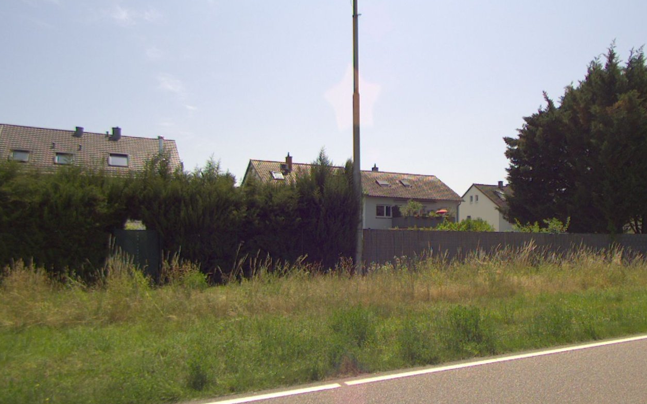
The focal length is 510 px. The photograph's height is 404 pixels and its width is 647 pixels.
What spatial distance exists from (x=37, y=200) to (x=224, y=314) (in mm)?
9419

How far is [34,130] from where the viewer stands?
4335 cm

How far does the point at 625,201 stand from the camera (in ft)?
76.2

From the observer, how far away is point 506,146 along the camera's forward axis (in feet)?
96.9

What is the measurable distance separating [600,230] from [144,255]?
22545mm

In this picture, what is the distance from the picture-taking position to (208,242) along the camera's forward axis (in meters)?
16.4

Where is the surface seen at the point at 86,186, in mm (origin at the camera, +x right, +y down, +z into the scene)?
(-6715, -396, 15207)

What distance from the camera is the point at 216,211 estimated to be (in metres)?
16.5

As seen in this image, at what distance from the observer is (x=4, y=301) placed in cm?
828

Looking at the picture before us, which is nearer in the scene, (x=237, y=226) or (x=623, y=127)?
(x=237, y=226)

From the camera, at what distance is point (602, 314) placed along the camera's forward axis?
9.02 m

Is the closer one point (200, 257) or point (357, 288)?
point (357, 288)

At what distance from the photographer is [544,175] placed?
2807 centimetres

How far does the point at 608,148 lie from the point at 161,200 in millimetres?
20441

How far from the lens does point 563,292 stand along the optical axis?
11.6 metres

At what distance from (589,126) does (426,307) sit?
62.0ft

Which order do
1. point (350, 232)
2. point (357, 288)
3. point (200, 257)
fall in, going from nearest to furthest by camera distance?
point (357, 288), point (200, 257), point (350, 232)

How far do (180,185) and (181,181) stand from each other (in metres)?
0.42

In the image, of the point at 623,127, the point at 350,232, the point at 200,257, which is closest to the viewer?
the point at 200,257

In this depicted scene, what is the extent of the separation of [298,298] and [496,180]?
6020 centimetres

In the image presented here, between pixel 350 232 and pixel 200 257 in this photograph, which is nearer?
pixel 200 257

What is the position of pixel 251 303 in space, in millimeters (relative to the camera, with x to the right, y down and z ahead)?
(-1260, 1735, 9019)

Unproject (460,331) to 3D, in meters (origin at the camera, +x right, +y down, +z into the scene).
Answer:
(1.94, 1.76, 6.94)
